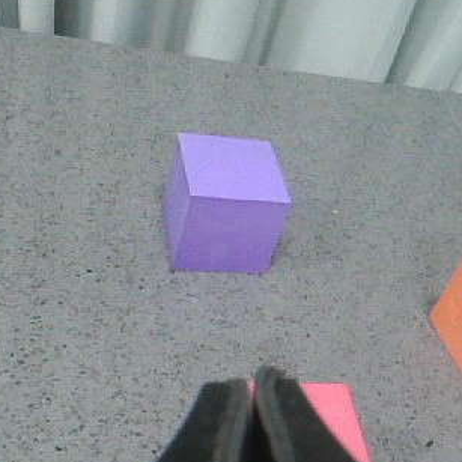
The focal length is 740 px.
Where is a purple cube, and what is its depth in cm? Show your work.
Pixel: (224, 205)
Edge pixels: (221, 271), (233, 137)
Size in pixels = √((233 − 221)² + (271 − 137)²) = 135 px
True size ≈ 8.3 cm
Depth = focal length × true size ÷ size in pixels = 740 × 8.3 ÷ 135 = 45.5 cm
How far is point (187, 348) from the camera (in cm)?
40.8
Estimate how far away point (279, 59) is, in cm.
69.1
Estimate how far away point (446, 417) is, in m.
0.42
